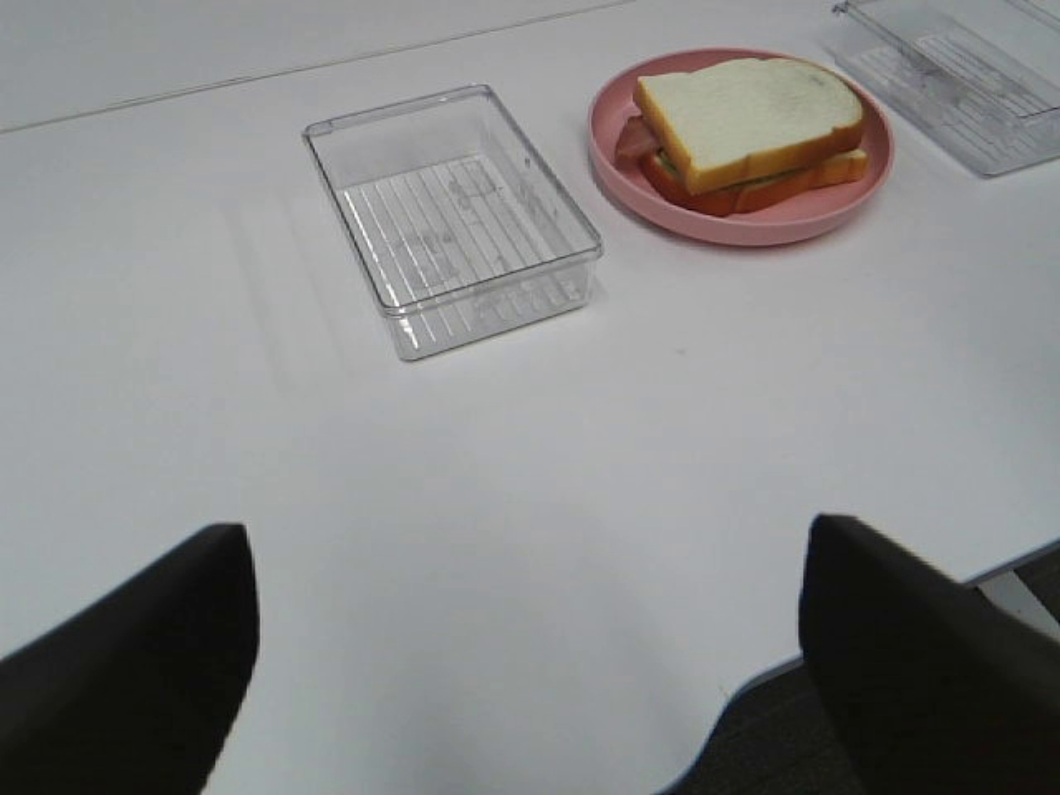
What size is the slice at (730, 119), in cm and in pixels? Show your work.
Real size ≈ 13.9 cm
Edges: (660, 137), (850, 90)
Size in pixels = √((850 − 660)² + (137 − 90)²) = 196 px
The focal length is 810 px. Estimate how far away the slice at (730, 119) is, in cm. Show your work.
Depth = focal length × real size / size in pixels = 810 × 13.9 / 196 = 57.4 cm
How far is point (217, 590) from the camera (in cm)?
10.5
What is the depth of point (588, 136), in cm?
57.5
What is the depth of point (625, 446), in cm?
43.4
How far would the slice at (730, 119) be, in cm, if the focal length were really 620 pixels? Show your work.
Depth = focal length × real size / size in pixels = 620 × 13.9 / 196 = 44.0 cm
